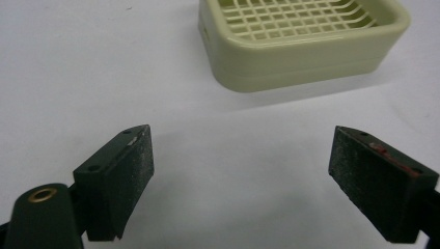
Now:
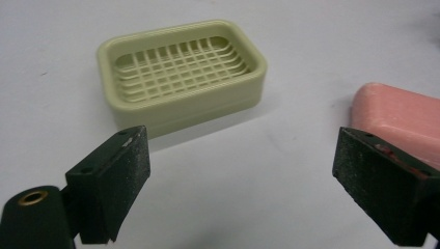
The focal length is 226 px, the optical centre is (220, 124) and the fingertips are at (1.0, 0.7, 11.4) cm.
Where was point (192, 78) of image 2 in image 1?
[304, 27]
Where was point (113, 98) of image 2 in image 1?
[227, 31]
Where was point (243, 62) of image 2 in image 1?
[367, 16]
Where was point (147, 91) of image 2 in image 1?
[253, 35]
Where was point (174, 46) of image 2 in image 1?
out of view
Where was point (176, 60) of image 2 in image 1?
[283, 6]
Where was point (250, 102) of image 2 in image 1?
[368, 66]
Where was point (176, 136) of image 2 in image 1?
[282, 92]
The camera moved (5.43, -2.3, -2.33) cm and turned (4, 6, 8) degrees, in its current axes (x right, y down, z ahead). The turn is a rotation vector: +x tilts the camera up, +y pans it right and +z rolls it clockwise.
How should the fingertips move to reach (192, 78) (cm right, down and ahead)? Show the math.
In image 1: (304, 27)
Lens distortion: small
Without the rotation = (304, 27) rotated by (-4, -6, -8) degrees = (264, 39)
Disparity in x = 264 − 192 = 72 px
Pixels from centre = 264 − 220 = 44 px
Depth = (focal length × move right − pixels from centre × move ahead) / disparity = (226 × 5.43 − 44 × (-2.33)) / 72 = (1227.18 − (-102.52)) / 72 = 1329.7 / 72 = 18.5 cm
Right of the camera = (x − centre x) × depth / focal length = (192 − 220) × 18.5 / 226 = -2.3 cm
Down from the camera = (y − centre y) × depth / focal length = (78 − 124) × 18.5 / 226 = -3.8 cm
Offset = (right, down, depth) − fingertips = (-2.3, -3.8, 18.5) − (1.0, 0.7, 11.4) = (-3.3, -4.5, 7.1) cm
Between the fingers? no
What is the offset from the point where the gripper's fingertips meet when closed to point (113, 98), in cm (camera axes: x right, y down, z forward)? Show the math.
In image 1: (227, 31)
Lens distortion: small
Without the rotation = (227, 31) rotated by (-4, -6, -8) degrees = (192, 50)
Disparity in x = 192 − 113 = 79 px
Pixels from centre = 192 − 220 = -28 px
Depth = (focal length × move right − pixels from centre × move ahead) / disparity = (226 × 5.43 − (-28) × (-2.33)) / 79 = (1227.18 − 65.24) / 79 = 1161.94 / 79 = 14.7 cm
Right of the camera = (x − centre x) × depth / focal length = (113 − 220) × 14.7 / 226 = -7.0 cm
Down from the camera = (y − centre y) × depth / focal length = (98 − 124) × 14.7 / 226 = -1.7 cm
Offset = (right, down, depth) − fingertips = (-7.0, -1.7, 14.7) − (1.0, 0.7, 11.4) = (-8.0, -2.4, 3.3) cm
Between the fingers? no
